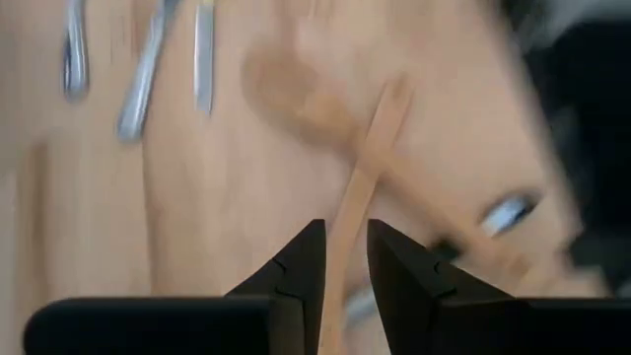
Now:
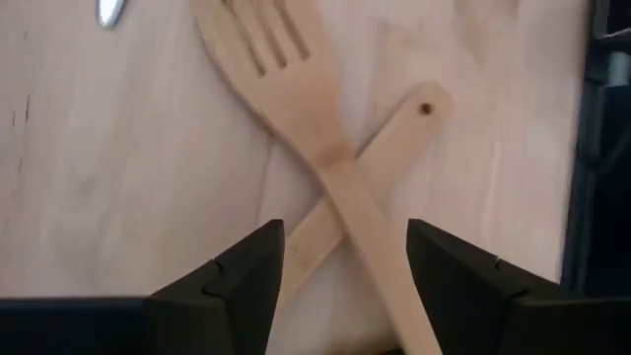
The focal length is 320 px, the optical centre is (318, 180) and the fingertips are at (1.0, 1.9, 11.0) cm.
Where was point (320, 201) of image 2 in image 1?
[356, 167]
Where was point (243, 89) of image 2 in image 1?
[286, 123]
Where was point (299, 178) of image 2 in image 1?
[340, 161]
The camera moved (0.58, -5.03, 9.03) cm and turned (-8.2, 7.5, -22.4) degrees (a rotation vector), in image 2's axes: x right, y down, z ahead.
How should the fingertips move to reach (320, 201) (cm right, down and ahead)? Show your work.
Match in image 1: (356, 167)
Lens distortion: small
Without the rotation = (356, 167) rotated by (8.2, -7.5, 22.4) degrees = (326, 129)
Shift in y = 129 - 201 = -72 px
Pixels from centre = 129 - 180 = -51 px
Depth = (focal length · move down - pixels from centre · move ahead) / shift = (320 · (-5.03) - (-51) · 9.03) / (-72) = (-1609.6 - (-460.53)) / (-72) = -1149.07 / (-72) = 16.0 cm
Right of the camera = (x - centre x) · depth / focal length = (320 - 318) · 16.0 / 320 = 0.1 cm
Down from the camera = (y - centre y) · depth / focal length = (201 - 180) · 16.0 / 320 = 1.1 cm
Offset = (right, down, depth) - fingertips = (0.1, 1.1, 16.0) - (1.0, 1.9, 11.0) = (-0.9, -0.8, 5.0) cm
Between the fingers? no
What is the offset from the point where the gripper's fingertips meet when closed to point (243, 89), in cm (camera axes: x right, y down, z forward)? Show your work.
Match in image 1: (286, 123)
Lens distortion: small
Without the rotation = (286, 123) rotated by (8.2, -7.5, 22.4) degrees = (277, 57)
Shift in x = 277 - 243 = 34 px
Pixels from centre = 277 - 318 = -41 px
Depth = (focal length · move right - pixels from centre · move ahead) / shift = (320 · 0.58 - (-41) · 9.03) / 34 = (185.6 - (-370.23)) / 34 = 555.83 / 34 = 16.3 cm
Right of the camera = (x - centre x) · depth / focal length = (243 - 318) · 16.3 / 320 = -3.8 cm
Down from the camera = (y - centre y) · depth / focal length = (89 - 180) · 16.3 / 320 = -4.6 cm
Offset = (right, down, depth) - fingertips = (-3.8, -4.6, 16.3) - (1.0, 1.9, 11.0) = (-4.8, -6.5, 5.3) cm
Between the fingers? no
